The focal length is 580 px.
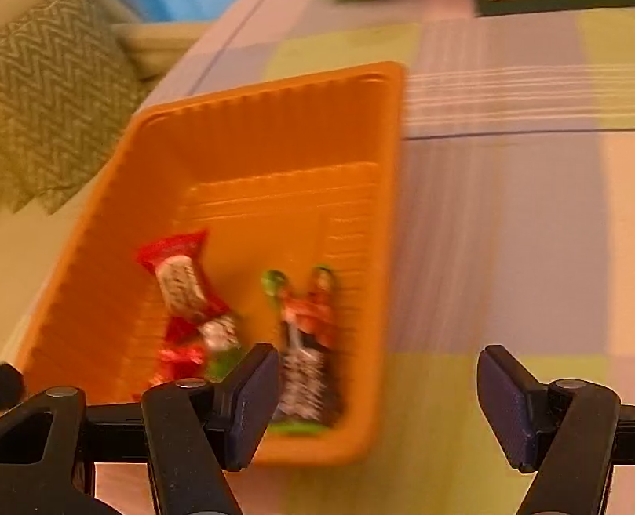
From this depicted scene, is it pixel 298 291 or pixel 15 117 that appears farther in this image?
pixel 15 117

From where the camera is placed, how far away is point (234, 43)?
61.6 centimetres

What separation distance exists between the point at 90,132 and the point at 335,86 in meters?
0.952

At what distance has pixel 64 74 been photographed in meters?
1.122

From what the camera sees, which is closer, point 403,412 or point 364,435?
point 364,435

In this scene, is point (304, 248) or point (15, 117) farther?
point (15, 117)

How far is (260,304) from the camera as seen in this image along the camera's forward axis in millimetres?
361

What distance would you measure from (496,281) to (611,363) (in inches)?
3.22

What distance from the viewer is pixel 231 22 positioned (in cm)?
65.6

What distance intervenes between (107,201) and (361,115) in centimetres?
18.4

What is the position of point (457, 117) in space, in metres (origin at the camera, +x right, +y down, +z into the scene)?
(0.102, -0.103, 0.416)

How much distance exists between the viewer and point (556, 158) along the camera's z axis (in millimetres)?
360

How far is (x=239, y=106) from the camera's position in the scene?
412mm

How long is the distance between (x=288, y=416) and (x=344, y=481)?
42 millimetres

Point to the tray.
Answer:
(381, 146)

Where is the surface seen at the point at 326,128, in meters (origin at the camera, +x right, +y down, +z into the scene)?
(0.006, -0.090, 0.406)

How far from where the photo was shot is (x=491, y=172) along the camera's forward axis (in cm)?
37.1

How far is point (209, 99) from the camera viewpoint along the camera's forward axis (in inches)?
16.47
